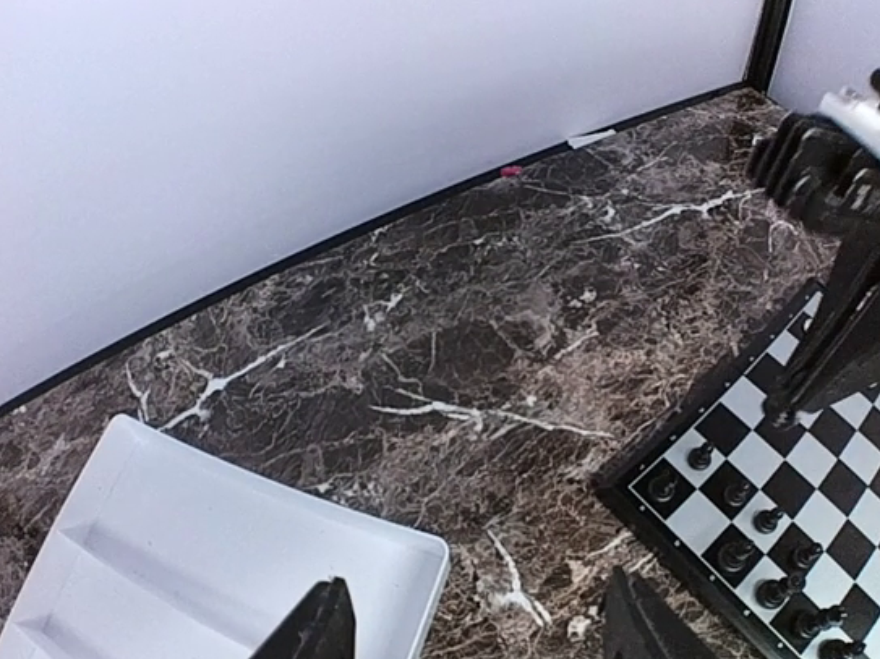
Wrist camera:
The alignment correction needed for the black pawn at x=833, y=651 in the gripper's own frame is 22cm to the right and 19cm down.
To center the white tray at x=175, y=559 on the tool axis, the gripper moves 20cm to the left and 20cm down.
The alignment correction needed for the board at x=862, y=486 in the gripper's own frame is 27cm to the right and 15cm down.
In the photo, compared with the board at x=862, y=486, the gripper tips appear lower.
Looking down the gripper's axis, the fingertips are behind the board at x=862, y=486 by 17cm.
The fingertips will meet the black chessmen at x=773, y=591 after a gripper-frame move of 18cm to the right, 17cm down and 11cm forward.
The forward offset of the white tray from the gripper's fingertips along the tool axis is 16cm.
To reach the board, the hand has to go right.
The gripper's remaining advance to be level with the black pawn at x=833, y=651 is 7cm.
